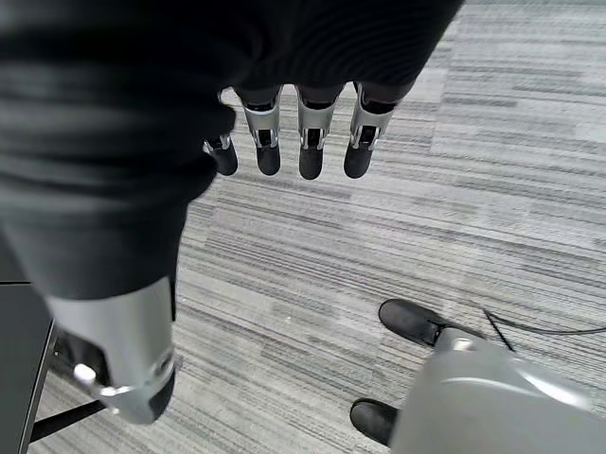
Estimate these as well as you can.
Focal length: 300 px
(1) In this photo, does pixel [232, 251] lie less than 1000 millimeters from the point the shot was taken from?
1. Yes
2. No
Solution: 1.
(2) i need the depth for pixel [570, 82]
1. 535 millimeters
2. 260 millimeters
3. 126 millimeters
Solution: 1.
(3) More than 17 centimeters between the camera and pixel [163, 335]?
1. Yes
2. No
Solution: 2.
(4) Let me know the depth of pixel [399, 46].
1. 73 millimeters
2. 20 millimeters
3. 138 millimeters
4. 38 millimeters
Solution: 1.
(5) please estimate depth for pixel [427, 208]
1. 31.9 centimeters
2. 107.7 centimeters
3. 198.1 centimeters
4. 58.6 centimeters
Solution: 4.
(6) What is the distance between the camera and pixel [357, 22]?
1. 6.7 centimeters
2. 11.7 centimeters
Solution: 1.
